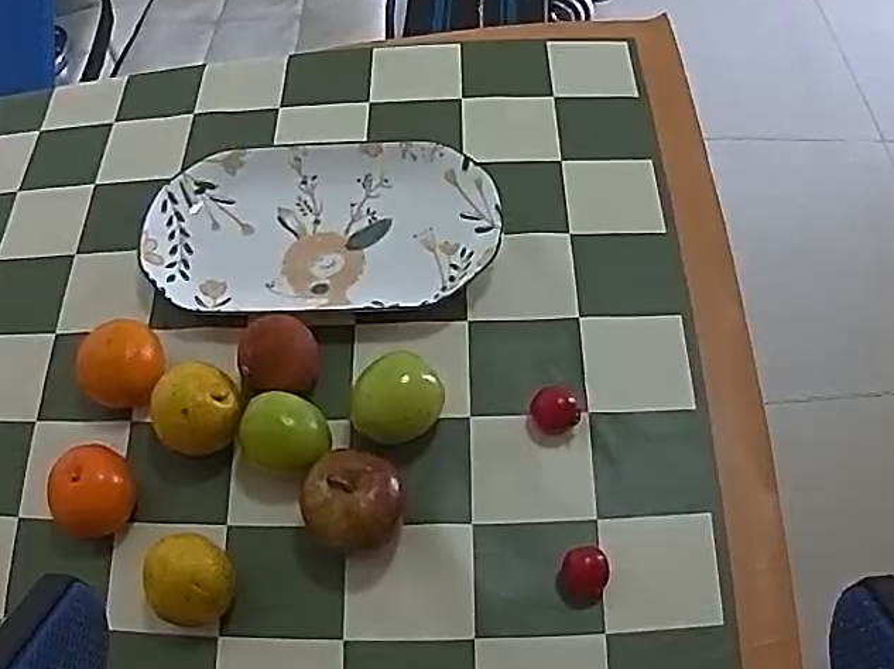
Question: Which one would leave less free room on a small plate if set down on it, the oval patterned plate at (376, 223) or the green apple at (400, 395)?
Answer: The oval patterned plate

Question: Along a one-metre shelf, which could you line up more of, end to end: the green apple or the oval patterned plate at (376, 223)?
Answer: The green apple

